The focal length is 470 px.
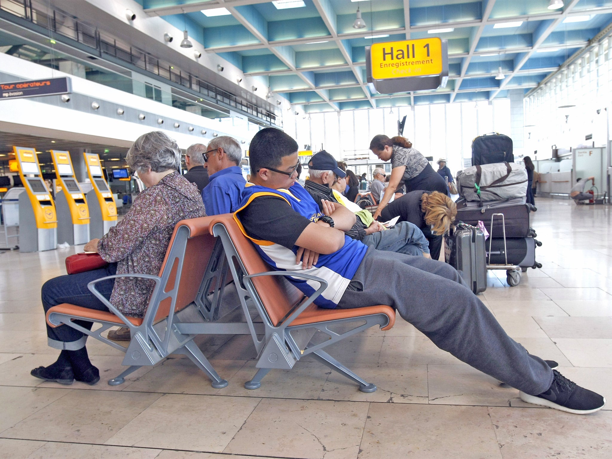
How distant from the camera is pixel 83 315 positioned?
2256mm

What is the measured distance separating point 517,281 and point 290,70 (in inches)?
686

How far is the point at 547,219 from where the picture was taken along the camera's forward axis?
11023 millimetres

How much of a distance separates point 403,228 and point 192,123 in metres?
15.7

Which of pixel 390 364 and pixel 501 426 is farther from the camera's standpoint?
pixel 390 364

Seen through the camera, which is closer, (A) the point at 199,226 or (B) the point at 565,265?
(A) the point at 199,226

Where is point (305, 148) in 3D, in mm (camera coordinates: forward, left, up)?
(24531, 39, 4231)

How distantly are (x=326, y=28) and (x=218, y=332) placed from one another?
14897 millimetres

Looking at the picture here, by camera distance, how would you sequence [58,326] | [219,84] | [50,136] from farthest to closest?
1. [219,84]
2. [50,136]
3. [58,326]

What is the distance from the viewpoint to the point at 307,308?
2.29 meters

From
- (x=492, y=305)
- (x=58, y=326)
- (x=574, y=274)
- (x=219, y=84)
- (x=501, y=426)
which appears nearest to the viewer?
(x=501, y=426)

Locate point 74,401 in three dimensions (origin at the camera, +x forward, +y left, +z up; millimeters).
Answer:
(2299, 1127, -839)

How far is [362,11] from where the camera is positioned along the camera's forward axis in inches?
587

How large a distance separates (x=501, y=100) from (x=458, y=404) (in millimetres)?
30377

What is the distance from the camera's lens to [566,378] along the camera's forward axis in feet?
6.78

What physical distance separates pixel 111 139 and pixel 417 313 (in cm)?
1407

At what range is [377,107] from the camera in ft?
97.0

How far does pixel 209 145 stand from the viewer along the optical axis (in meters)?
3.68

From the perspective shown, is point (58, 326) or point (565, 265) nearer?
point (58, 326)

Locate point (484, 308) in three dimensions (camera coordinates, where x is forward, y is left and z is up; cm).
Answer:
(200, -75, -33)

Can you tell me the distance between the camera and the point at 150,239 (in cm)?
229

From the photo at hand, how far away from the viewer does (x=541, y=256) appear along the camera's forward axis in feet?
19.5

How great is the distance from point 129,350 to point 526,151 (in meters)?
31.1
